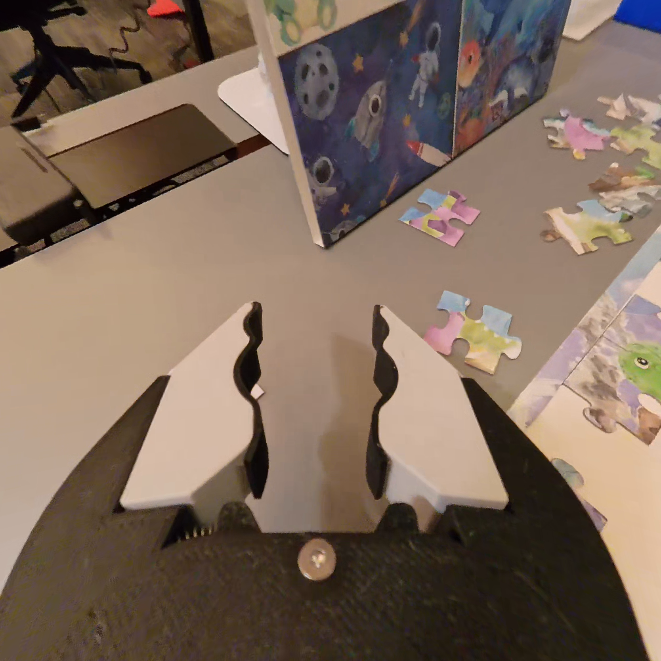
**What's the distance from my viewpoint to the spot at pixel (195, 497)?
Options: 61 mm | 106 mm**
61 mm

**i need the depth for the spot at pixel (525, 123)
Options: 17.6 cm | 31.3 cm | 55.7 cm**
31.3 cm

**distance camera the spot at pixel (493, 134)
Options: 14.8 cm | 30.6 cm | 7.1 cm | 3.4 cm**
30.6 cm

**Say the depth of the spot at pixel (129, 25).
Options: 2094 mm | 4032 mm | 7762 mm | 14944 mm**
2094 mm

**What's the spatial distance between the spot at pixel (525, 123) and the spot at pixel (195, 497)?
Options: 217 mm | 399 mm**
399 mm

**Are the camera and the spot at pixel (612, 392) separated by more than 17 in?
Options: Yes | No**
No

